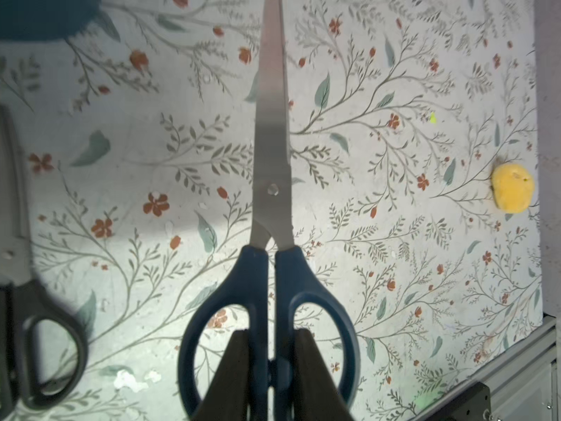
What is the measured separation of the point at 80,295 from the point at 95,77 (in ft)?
0.43

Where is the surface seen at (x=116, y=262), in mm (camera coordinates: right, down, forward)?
(-109, 32, 158)

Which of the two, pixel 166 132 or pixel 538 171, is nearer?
pixel 166 132

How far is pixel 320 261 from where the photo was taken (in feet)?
0.72

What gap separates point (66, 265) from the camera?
14.8cm

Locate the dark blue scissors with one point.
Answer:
(271, 182)

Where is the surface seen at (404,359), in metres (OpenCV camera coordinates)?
(0.141, 0.159, 0.270)

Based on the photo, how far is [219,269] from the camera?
18.4 centimetres

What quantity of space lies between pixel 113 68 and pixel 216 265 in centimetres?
14.3

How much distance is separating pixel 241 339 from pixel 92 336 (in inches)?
5.56

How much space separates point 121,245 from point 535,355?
0.59 m

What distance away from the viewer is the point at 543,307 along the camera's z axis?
15.69 inches

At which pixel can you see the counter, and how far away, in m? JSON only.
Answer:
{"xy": [412, 255], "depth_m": 0.264}

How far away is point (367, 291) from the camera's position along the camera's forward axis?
0.795 ft

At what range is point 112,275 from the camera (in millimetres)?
157

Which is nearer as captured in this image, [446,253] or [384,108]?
[384,108]

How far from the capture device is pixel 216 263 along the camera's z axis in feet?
0.60

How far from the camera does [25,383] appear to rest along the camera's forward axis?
13.4cm

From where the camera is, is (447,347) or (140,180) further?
(447,347)
